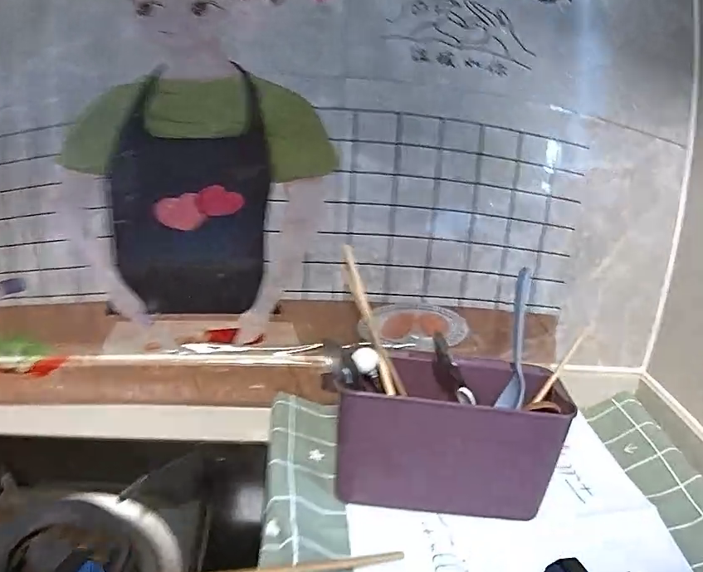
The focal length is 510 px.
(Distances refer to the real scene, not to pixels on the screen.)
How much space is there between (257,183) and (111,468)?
29.9 centimetres

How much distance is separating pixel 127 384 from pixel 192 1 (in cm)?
40.6

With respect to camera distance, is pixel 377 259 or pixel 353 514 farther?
pixel 377 259

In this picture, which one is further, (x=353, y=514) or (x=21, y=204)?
(x=21, y=204)

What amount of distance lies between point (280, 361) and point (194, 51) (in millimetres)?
329

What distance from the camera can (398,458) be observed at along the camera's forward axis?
14.84 inches

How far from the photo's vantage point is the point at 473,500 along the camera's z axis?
382mm

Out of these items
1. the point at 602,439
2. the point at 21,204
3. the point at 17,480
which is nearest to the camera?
the point at 17,480

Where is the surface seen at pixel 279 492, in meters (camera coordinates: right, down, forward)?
(-0.057, 0.163, 0.378)

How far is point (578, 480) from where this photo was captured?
44.2cm

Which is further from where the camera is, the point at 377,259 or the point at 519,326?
the point at 377,259

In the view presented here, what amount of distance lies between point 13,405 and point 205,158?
36.3 cm

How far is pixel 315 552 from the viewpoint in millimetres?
324

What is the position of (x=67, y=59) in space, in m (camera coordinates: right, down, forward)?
(-0.269, -0.244, 0.419)

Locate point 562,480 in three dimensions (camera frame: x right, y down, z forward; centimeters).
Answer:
(20.8, 17.8, 43.9)

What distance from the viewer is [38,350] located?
19.80 inches

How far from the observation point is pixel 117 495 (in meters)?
0.364

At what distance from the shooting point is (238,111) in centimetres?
45.7

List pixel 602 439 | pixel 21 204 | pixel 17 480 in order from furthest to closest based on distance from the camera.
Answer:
pixel 602 439 → pixel 21 204 → pixel 17 480

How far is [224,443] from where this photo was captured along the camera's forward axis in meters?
0.455

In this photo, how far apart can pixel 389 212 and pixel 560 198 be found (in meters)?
0.184

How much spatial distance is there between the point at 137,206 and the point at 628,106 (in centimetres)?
52.3

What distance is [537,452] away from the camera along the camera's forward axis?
36.4 centimetres
